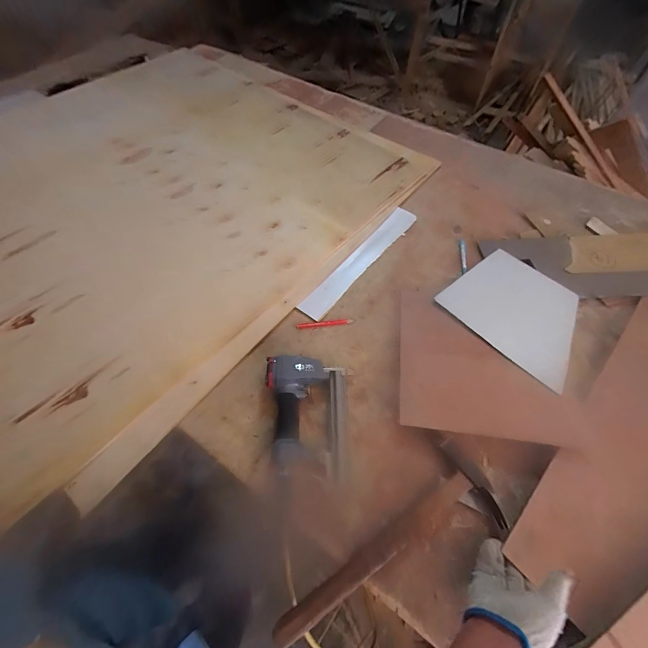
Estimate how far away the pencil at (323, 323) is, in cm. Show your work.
Opposite edges: (295, 327), (352, 321)
Physical size across the line of sight ≈ 12.6 cm
Size in pixels = √((352 - 295)² + (327 - 321)²) = 57 px
Focal length ≈ 310 px
Depth = focal length × physical size / size in pixels = 310 × 12.6 / 57 = 68.5 cm
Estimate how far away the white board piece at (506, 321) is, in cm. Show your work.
Opposite edges: (434, 296), (563, 389)
Physical size across the line of sight ≈ 34.5 cm
Size in pixels = √((563 - 434)² + (389 - 296)²) = 159 px
Depth = focal length × physical size / size in pixels = 310 × 34.5 / 159 = 67.3 cm
